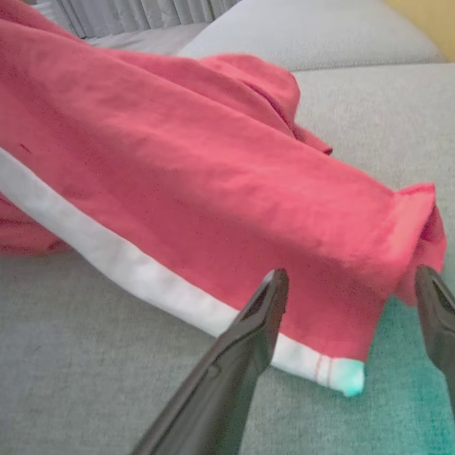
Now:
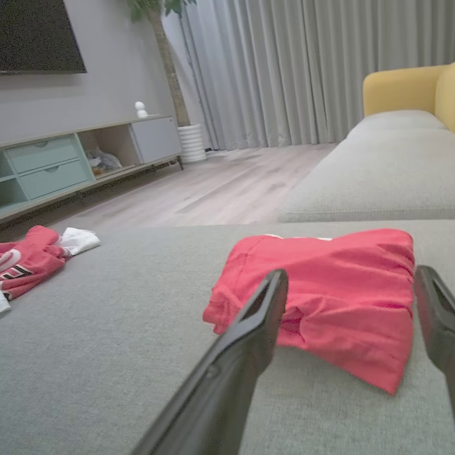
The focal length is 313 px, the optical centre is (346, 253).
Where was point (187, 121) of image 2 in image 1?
[33, 2]
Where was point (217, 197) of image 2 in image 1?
hidden
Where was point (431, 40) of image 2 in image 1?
out of view
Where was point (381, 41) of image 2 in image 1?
out of view
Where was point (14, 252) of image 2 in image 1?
out of view
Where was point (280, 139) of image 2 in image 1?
[164, 17]
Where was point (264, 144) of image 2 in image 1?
[145, 25]
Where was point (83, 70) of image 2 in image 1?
out of view
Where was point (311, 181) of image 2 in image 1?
[193, 44]
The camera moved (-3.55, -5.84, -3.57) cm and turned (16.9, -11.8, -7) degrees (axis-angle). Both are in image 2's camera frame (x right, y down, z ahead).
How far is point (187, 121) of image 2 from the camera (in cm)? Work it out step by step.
In image 1: (33, 2)
Lens distortion: too large to triangulate
Estimated depth ≈ 322.6 cm
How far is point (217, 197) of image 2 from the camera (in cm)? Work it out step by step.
In image 1: hidden, so can't triangulate
Estimated depth ≈ 208.1 cm
